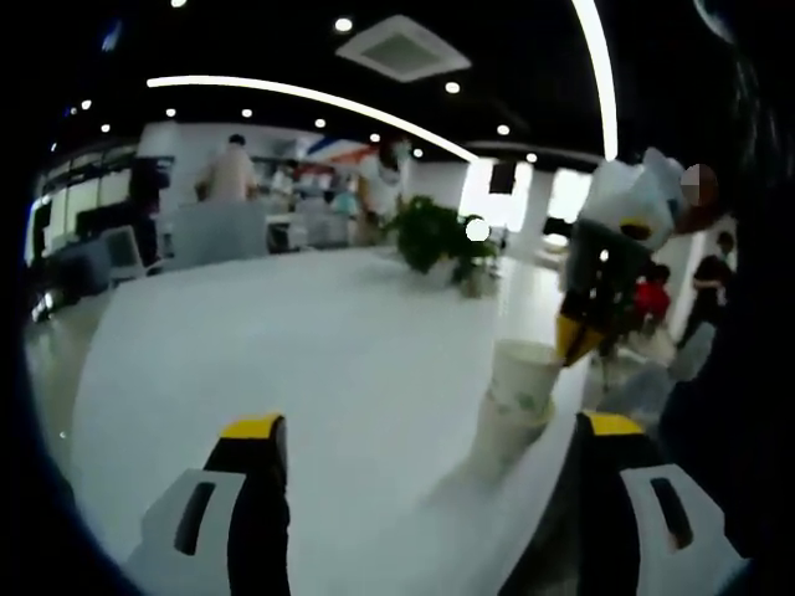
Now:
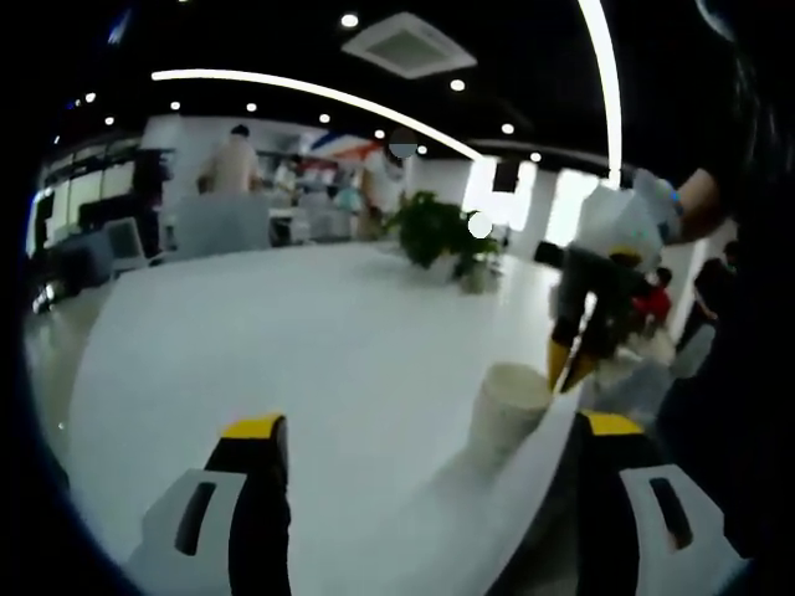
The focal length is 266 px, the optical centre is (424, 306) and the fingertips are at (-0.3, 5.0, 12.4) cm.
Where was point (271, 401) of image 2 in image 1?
[270, 403]
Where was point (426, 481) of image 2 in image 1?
[429, 488]
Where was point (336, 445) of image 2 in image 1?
[338, 454]
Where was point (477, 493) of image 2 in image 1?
[481, 500]
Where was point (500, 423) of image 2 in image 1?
[503, 432]
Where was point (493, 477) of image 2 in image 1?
[497, 485]
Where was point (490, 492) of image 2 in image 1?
[493, 499]
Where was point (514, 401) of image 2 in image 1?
[518, 407]
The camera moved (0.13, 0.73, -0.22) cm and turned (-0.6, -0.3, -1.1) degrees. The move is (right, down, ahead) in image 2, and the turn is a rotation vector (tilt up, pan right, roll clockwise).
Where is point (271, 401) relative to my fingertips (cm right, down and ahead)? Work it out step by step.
In image 1: (270, 403)
Lens distortion: too large to triangulate
Estimated depth ≈ 28.7 cm
Right of the camera ≈ -20.0 cm
Down from the camera ≈ 12.5 cm
From the fingertips = (right, down, depth) − fingertips = (-20.0, 12.5, 28.7) − (-0.3, 5.0, 12.4) = (-19.7, 7.5, 16.3) cm
Between the fingers? no
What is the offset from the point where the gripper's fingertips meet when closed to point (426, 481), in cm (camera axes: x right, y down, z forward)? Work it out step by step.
In image 1: (429, 488)
Lens distortion: too large to triangulate
Estimated depth ≈ 23.5 cm
Right of the camera ≈ 0.2 cm
Down from the camera ≈ 18.4 cm
From the fingertips = (right, down, depth) − fingertips = (0.2, 18.4, 23.5) − (-0.3, 5.0, 12.4) = (0.5, 13.4, 11.1) cm
Between the fingers? no
